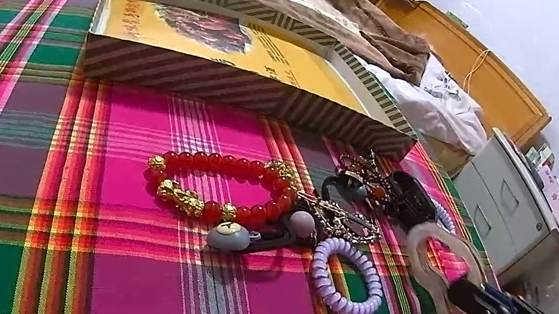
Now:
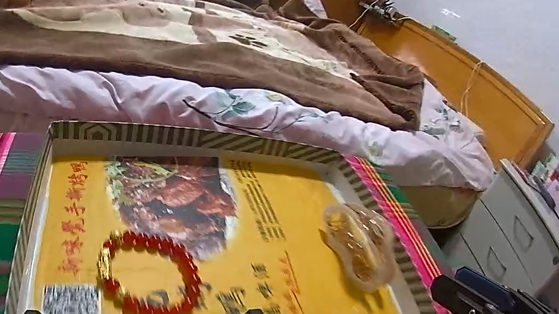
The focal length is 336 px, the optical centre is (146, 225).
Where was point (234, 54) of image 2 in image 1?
out of view
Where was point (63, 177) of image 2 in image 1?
[120, 3]
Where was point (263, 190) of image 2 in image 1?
[272, 42]
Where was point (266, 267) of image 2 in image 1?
[274, 70]
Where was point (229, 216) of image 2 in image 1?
[246, 43]
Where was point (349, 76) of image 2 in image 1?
[358, 32]
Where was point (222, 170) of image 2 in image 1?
[241, 26]
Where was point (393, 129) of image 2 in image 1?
[393, 76]
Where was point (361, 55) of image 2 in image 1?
[373, 21]
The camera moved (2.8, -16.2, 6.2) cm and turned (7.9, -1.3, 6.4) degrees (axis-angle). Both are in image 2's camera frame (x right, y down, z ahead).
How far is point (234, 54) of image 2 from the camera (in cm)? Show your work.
Same point in image 1: out of view, so can't triangulate
Estimated depth ≈ 80.0 cm
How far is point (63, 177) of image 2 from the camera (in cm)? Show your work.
Same point in image 1: (120, 3)
Lens distortion: too large to triangulate
Estimated depth ≈ 29.6 cm
